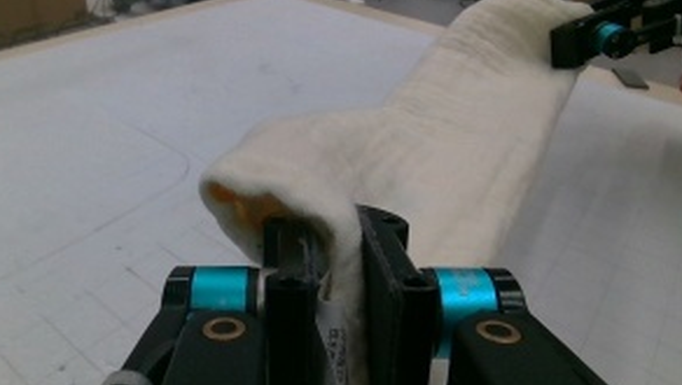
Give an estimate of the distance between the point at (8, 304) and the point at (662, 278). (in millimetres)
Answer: roughly 291 mm
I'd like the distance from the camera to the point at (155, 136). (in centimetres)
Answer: Looks like 30.4 cm.
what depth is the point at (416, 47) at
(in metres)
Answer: Around 0.493 m.
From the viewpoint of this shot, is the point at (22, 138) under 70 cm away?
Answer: Yes
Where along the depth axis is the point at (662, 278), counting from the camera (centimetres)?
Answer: Its depth is about 25.5 cm.
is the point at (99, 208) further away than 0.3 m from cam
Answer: No
